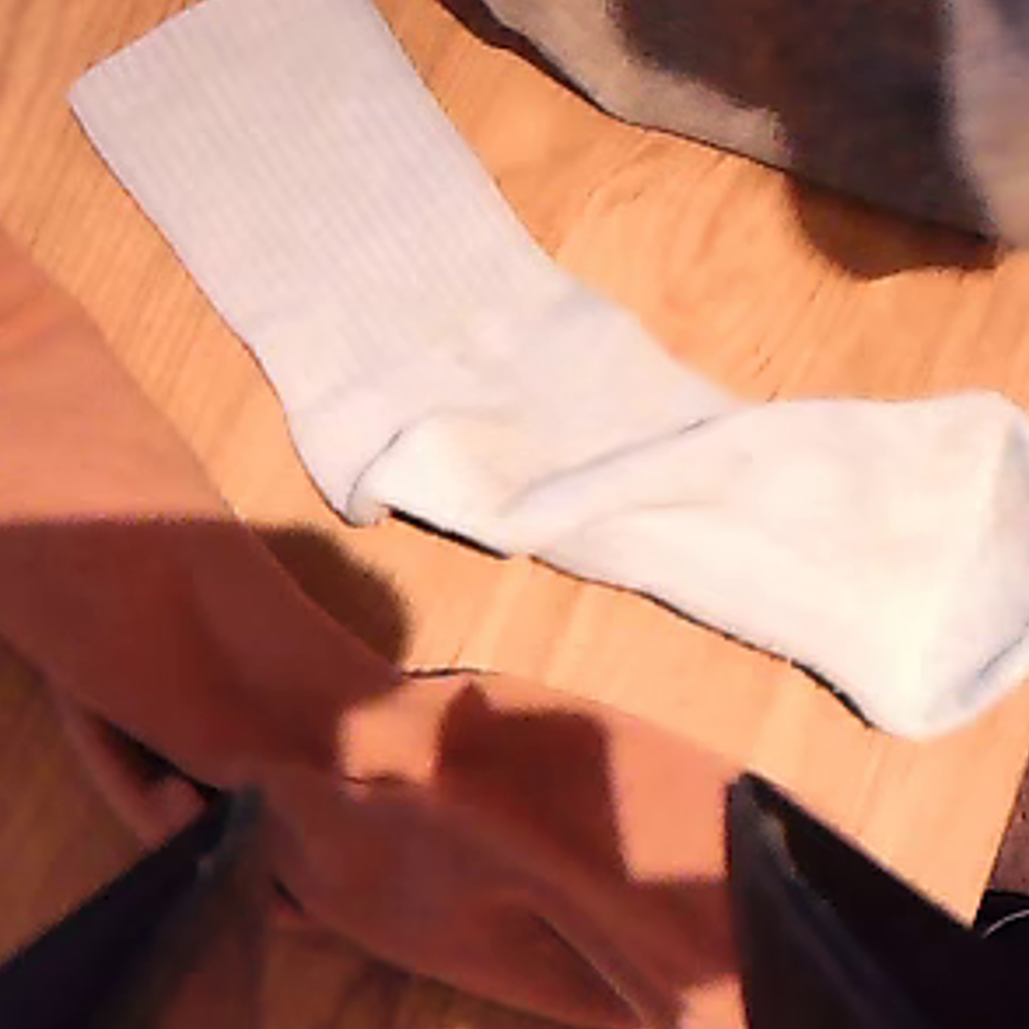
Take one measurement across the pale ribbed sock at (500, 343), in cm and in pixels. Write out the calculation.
True size ≈ 23.3 cm
Edge pixels: (91, 73), (1014, 682)
Apparent size = √((1014 − 91)² + (682 − 73)²) = 1106 px
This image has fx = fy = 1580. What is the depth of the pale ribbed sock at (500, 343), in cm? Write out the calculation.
Depth = focal length × true size / apparent size = 1580 × 23.3 / 1106 = 33.3 cm
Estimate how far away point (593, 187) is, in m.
0.36
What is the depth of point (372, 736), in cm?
29.4
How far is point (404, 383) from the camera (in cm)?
33.5
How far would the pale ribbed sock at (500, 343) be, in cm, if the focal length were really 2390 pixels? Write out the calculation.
Depth = focal length × true size / apparent size = 2390 × 23.3 / 1106 = 50.3 cm
